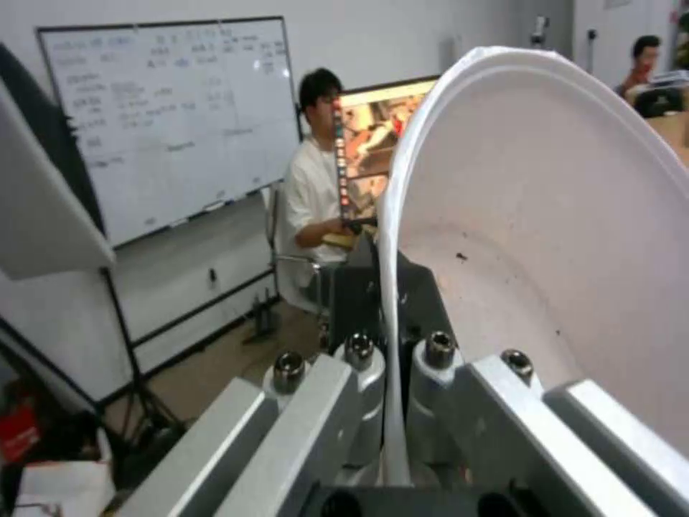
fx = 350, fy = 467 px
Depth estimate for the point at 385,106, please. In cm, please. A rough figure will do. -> 128
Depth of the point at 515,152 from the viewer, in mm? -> 211
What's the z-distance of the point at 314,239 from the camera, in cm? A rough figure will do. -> 183
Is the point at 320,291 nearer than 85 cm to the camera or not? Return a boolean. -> false
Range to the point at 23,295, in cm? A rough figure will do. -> 215
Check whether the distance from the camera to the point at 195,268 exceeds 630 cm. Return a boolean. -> false
